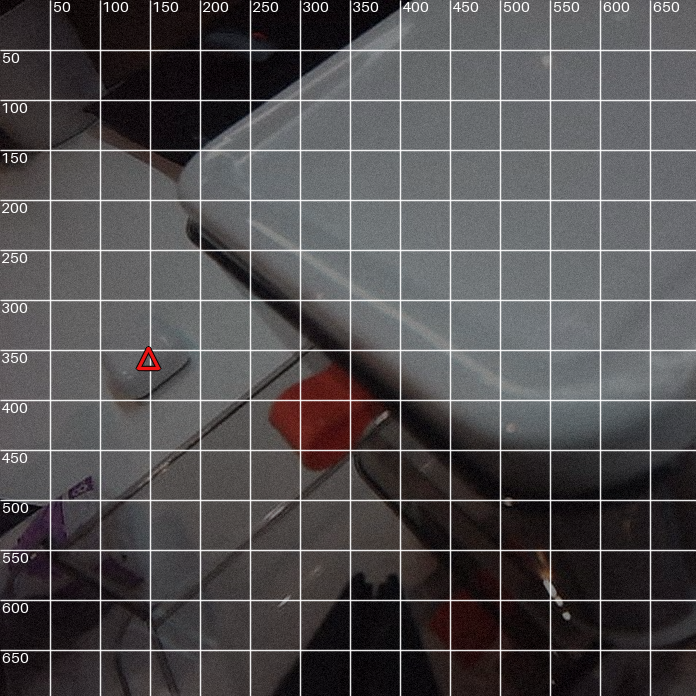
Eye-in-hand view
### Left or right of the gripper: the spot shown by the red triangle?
left

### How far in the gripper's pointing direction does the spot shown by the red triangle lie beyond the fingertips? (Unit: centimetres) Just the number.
24.5

